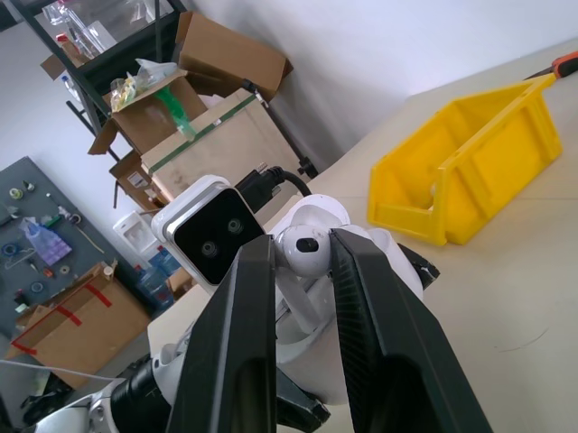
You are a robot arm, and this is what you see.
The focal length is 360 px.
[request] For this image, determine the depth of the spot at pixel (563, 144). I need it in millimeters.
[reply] about 374 mm
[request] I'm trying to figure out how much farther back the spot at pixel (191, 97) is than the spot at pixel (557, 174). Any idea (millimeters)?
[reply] about 699 mm
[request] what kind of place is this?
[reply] workshop or lab
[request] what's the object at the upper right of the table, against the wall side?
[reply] yellow plastic bin
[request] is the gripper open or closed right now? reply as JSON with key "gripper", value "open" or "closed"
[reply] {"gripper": "closed"}
